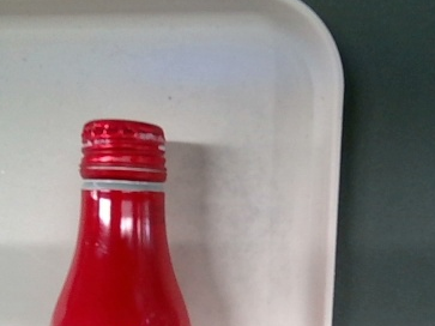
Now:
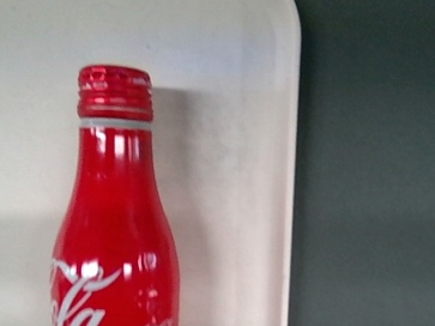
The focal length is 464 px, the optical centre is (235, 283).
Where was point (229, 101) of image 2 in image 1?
[259, 156]
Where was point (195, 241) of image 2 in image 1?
[217, 314]
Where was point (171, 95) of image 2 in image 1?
[195, 150]
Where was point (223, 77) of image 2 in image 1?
[253, 129]
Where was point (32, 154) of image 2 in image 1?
[40, 212]
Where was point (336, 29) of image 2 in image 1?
[384, 76]
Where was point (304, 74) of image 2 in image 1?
[347, 127]
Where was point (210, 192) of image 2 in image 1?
[235, 258]
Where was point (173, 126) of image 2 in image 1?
[195, 184]
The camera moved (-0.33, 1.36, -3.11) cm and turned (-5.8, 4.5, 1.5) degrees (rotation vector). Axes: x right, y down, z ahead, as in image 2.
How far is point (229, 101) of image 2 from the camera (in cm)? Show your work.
Match in image 1: (259, 156)
Lens distortion: small
Corrected for the turn = (259, 156) rotated by (5.8, -4.5, -1.5) degrees = (219, 104)
Parallax in x = 219 − 229 = -10 px
Pixels from centre = 219 − 235 = -16 px
Depth = (focal length × move right − pixels from centre × move ahead) / parallax = (464 × (-0.33) − (-16) × (-3.11)) / (-10) = (-153.12 − 49.76) / (-10) = -202.88 / (-10) = 20.3 cm
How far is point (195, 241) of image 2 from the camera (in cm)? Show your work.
Match in image 1: (217, 314)
Lens distortion: small
Corrected for the turn = (217, 314) rotated by (5.8, -4.5, -1.5) degrees = (181, 268)
Parallax in y = 268 − 241 = 27 px
Pixels from centre = 268 − 283 = -15 px
Depth = (focal length × move down − pixels from centre × move ahead) / parallax = (464 × 1.36 − (-15) × (-3.11)) / 27 = (631.04 − 46.65) / 27 = 584.39 / 27 = 21.6 cm
